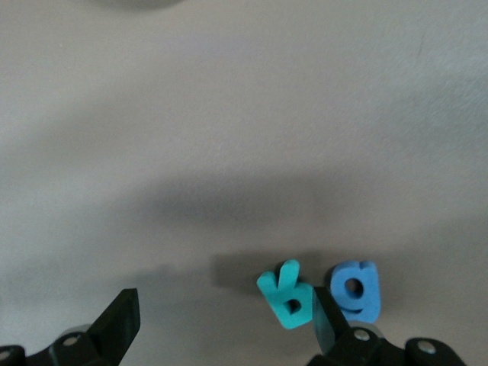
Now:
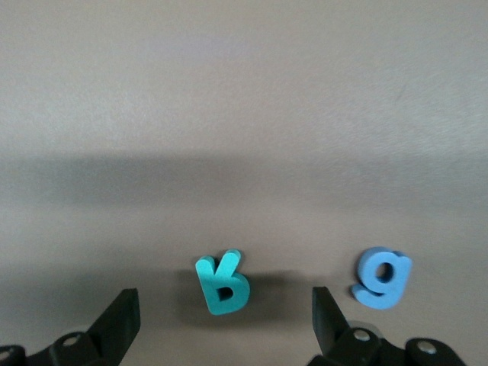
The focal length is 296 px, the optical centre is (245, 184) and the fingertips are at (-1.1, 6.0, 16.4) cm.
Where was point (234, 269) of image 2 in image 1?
[295, 279]
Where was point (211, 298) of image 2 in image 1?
[281, 313]
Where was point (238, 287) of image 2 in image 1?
[304, 297]
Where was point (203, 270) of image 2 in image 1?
[265, 286]
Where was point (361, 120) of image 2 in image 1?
[384, 91]
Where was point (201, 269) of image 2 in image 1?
[263, 285]
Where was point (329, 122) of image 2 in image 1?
[349, 105]
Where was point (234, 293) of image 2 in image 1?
[302, 304]
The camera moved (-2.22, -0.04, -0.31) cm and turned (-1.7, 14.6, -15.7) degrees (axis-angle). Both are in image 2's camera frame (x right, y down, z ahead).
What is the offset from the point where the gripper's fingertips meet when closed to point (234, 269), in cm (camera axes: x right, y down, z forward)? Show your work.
In image 1: (295, 279)
Lens distortion: small
With the camera's turn undone = (295, 279) rotated by (1.7, -14.6, 15.7) degrees = (194, 269)
Shift in x = 194 - 234 = -40 px
Pixels from centre = 194 - 245 = -51 px
Depth = (focal length * move right - pixels from centre * move ahead) / shift = (296 * (-2.22) - (-51) * (-0.31)) / (-40) = (-657.12 - 15.81) / (-40) = -672.93 / (-40) = 16.8 cm
Right of the camera = (x - centre x) * depth / focal length = (234 - 245) * 16.8 / 296 = -0.6 cm
Down from the camera = (y - centre y) * depth / focal length = (269 - 184) * 16.8 / 296 = 4.8 cm
Offset = (right, down, depth) - fingertips = (-0.6, 4.8, 16.8) - (-1.1, 6.0, 16.4) = (0.5, -1.2, 0.4) cm
If I closed now, would that point be between the fingertips? maybe
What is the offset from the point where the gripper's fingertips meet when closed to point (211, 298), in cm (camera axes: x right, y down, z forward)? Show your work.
In image 1: (281, 313)
Lens distortion: small
With the camera's turn undone = (281, 313) rotated by (1.7, -14.6, 15.7) degrees = (171, 299)
Shift in x = 171 - 211 = -40 px
Pixels from centre = 171 - 245 = -74 px
Depth = (focal length * move right - pixels from centre * move ahead) / shift = (296 * (-2.22) - (-74) * (-0.31)) / (-40) = (-657.12 - 22.94) / (-40) = -680.06 / (-40) = 17.0 cm
Right of the camera = (x - centre x) * depth / focal length = (211 - 245) * 17.0 / 296 = -2.0 cm
Down from the camera = (y - centre y) * depth / focal length = (298 - 184) * 17.0 / 296 = 6.5 cm
Offset = (right, down, depth) - fingertips = (-2.0, 6.5, 17.0) - (-1.1, 6.0, 16.4) = (-0.9, 0.5, 0.6) cm
If I closed now, would that point be between the fingertips? maybe
